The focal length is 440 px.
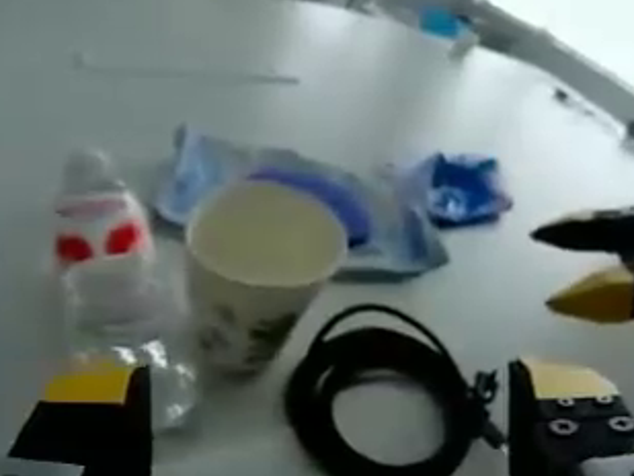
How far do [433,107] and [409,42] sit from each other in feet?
1.636

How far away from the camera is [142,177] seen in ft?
1.029

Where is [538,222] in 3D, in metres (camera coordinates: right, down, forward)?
(0.260, -0.012, 0.467)

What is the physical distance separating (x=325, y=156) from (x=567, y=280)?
0.909ft

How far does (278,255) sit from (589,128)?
1186 millimetres

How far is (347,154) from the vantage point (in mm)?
443

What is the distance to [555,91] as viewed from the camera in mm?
1319

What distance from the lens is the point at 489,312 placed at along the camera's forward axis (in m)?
0.318

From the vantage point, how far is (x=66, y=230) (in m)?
0.186

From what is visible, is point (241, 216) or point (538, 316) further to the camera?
point (538, 316)

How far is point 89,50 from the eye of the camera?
1.491 ft

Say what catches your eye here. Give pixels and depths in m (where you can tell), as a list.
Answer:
- small blue tissue pack (456, 187): 0.437 m
- clear plastic bottle (111, 294)
- paper cup (257, 271)
- coiled black cable (382, 401)

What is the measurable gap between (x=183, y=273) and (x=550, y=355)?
0.275m

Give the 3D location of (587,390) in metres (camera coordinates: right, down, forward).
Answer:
(0.064, 0.039, 0.086)

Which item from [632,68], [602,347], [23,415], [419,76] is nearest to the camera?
[23,415]

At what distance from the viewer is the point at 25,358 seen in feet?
0.585

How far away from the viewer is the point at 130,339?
0.576 feet

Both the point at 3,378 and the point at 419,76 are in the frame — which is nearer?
the point at 3,378
